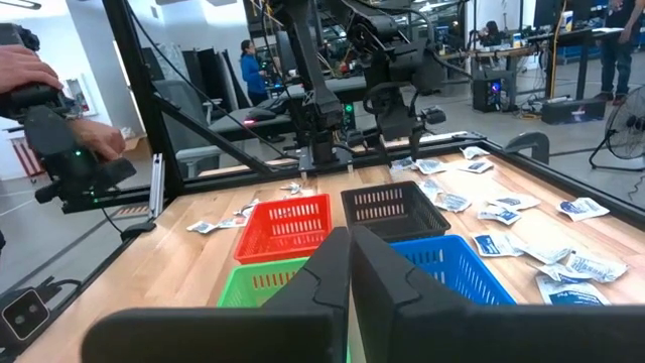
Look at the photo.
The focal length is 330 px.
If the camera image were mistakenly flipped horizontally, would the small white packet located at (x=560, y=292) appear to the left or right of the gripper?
left
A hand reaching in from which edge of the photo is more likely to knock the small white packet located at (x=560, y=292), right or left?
right
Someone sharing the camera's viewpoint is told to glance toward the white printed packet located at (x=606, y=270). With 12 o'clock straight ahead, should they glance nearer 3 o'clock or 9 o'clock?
3 o'clock
